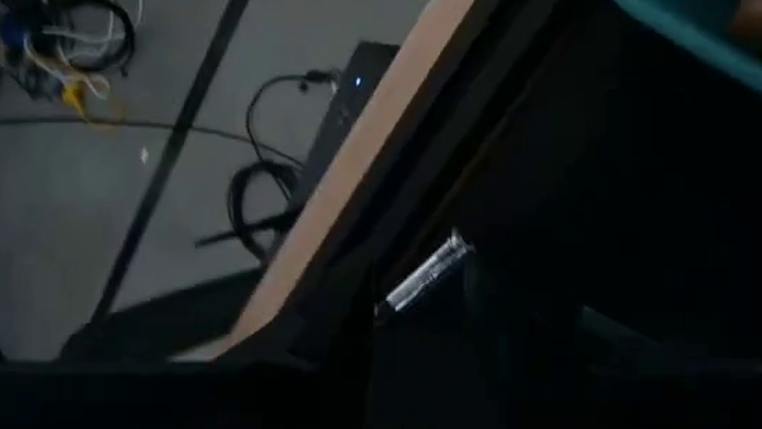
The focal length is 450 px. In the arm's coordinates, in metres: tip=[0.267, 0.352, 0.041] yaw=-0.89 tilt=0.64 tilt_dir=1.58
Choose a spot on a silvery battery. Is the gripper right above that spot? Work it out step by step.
Silvery battery: at (425, 275)
Where the gripper would land: (458, 255)
Error right in the image ≈ -0.011 m
Error up in the image ≈ -0.007 m
Image right, in the arm's axes = (cos(yaw), sin(yaw)) = (cos(-0.89), sin(-0.89)) = (0.629, -0.777)
Image up, in the arm's axes = (-sin(yaw), cos(yaw)) = (0.777, 0.629)
Move = error right * image right + error up * image up = -0.011 * (0.629, -0.777) + (-0.007) * (0.777, 0.629) = (-0.012, 0.004) m
Goal = tip + move = (0.267, 0.352) + (-0.012, 0.004) = (0.255, 0.356) m
Distance to move = sqrt((-0.012)^2 + 0.004^2) = 0.013 m
Lined up (within 0.02 m)? 0.013 < 0.02, so yes
